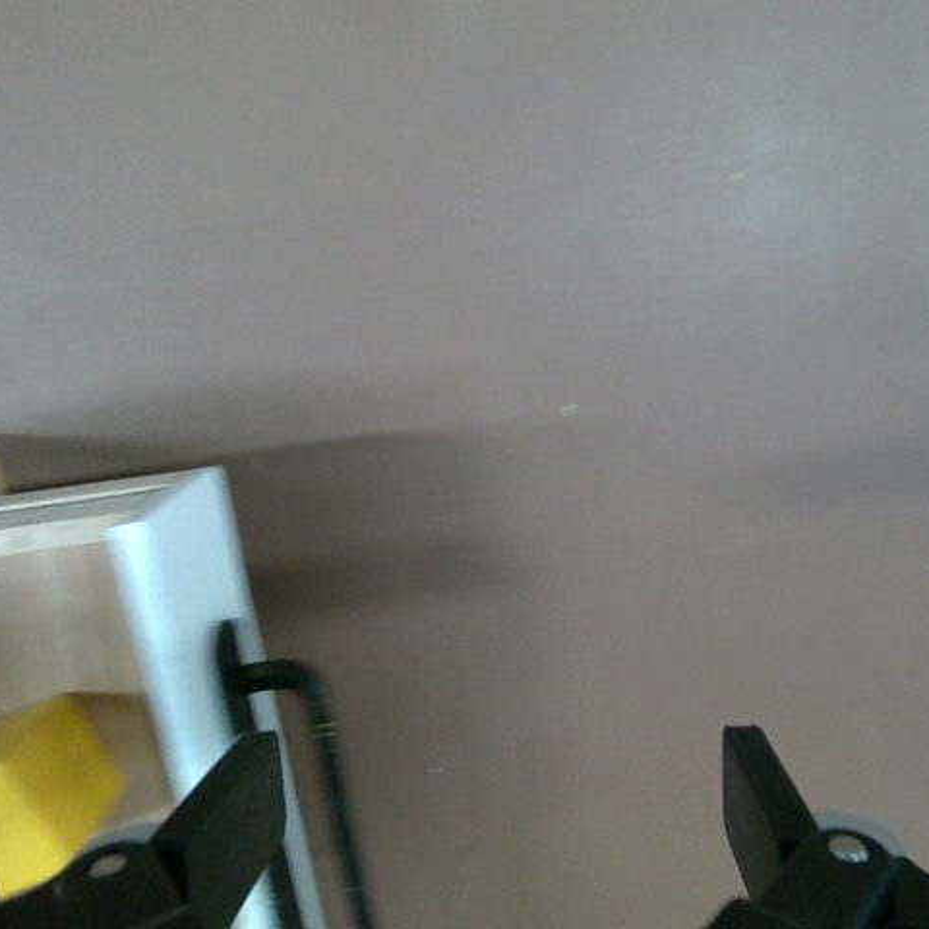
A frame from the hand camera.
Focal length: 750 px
Determine the lateral and vertical displacement of the end effector required to align it with the handle at pixel 331,777 in the gripper frame. A rough figure will do.
left by 8 cm, then down by 8 cm
Can you tell me how I should move the hand, sideways, vertically and forward or back, to get to the block at pixel 16,792? A rough figure will do.
left by 18 cm, then down by 7 cm, then forward by 10 cm
would 5.3 cm of forward travel leave the gripper short of the handle at pixel 331,777
Reply YES or NO.
YES
